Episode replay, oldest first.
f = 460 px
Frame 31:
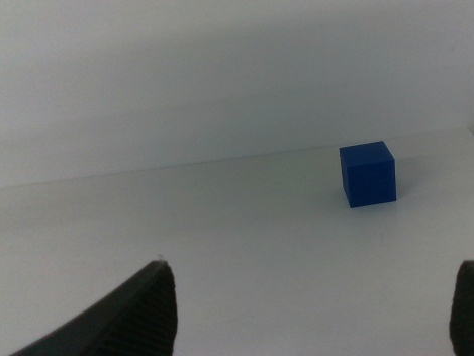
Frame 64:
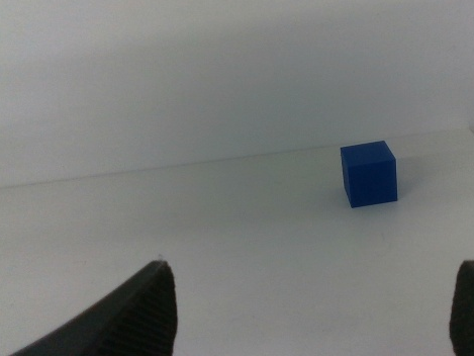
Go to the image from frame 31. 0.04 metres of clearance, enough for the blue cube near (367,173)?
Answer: No
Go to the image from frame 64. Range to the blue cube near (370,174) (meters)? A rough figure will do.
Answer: About 0.47 metres
